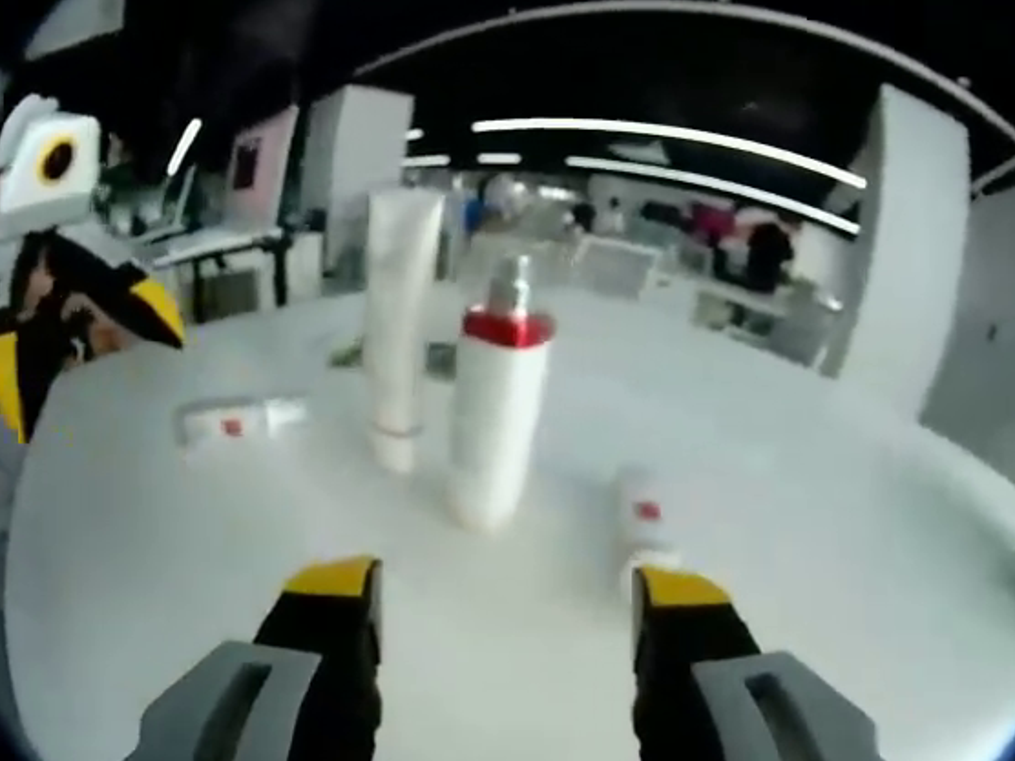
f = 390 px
Prompt: The bottle near [504, 347] width?
Response: Best guess: 1.7 inches.

Prompt: What distance is there between the bottle near [504, 347] and the tall tube near [406, 214]?
Response: Looks like 4.1 inches.

Prompt: Next: the bottle near [504, 347] or the tall tube near [406, 214], which is closer to the camera?
Response: It's the bottle.

